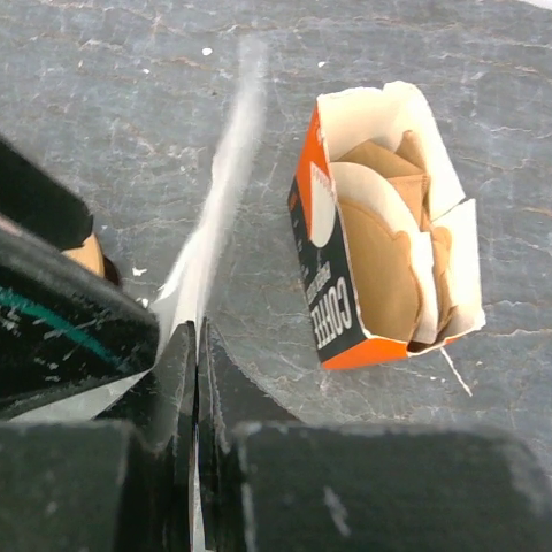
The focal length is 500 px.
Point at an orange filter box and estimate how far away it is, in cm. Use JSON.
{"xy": [383, 213], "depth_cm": 28.7}
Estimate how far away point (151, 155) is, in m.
0.407
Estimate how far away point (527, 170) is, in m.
0.384
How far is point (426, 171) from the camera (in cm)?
27.0
